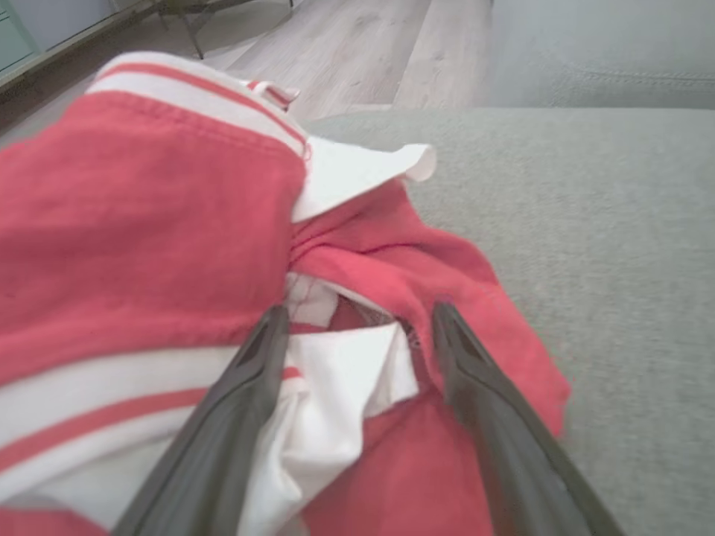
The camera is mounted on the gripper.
(1) What is the distance between the camera and the spot at pixel 573,140? In centimetres, please. Roughly is fine. Reply in plain English.
Solution: Its depth is about 22 centimetres.
(2) Of the spot at pixel 477,25 and the spot at pixel 280,389, which has the smaller depth? Reply in plain English.
Solution: The closer one is the spot at pixel 280,389.
(3) How much more remote from the camera is the spot at pixel 452,33 than the spot at pixel 301,268? In centimetres, please. Roughly is fine. Reply in plain English.
Solution: My estimate is 131 centimetres.
